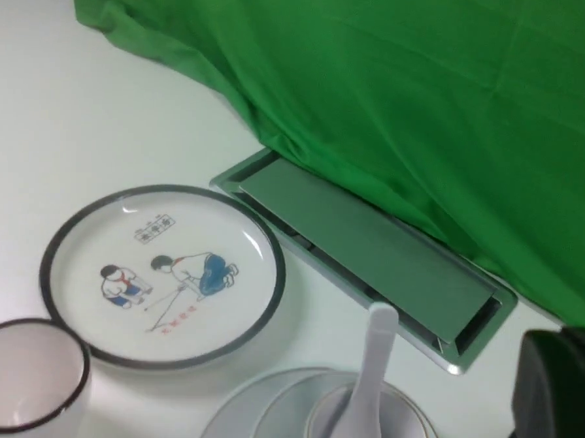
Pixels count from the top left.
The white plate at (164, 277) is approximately nineteen centimetres in width.
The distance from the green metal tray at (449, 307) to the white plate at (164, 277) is twenty-five centimetres.
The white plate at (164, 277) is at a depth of fifty centimetres.
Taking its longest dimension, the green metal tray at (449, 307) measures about thirty centimetres.
